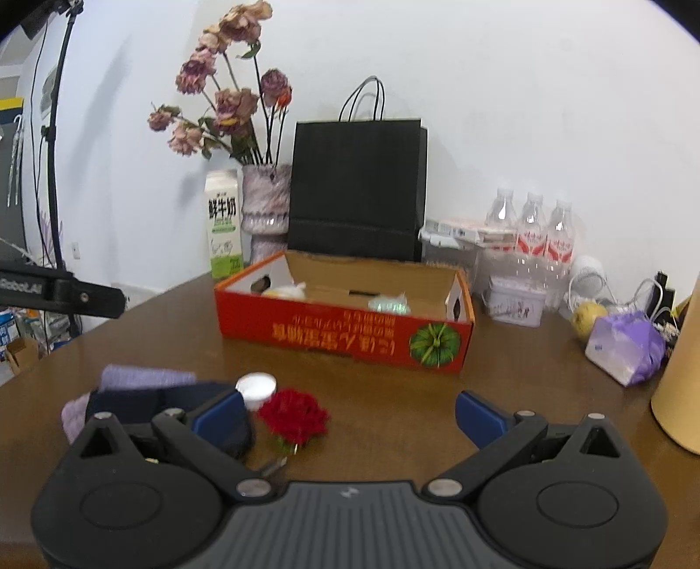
The photo places the tin at <516, 302> at a depth of 0.495 metres.
The Euclidean distance from the lilac cloth at <145, 377> to the dark navy cloth at <145, 401> measures 0.037 metres.
In the real scene, point <379, 193> and the tin at <516, 302> are separated by 0.299 metres, point to point.
Point <139, 163> has a depth from the camera of 0.831 metres.
The yellow fruit at <589, 317> lies at a distance from point <106, 274> of about 1.597 metres.
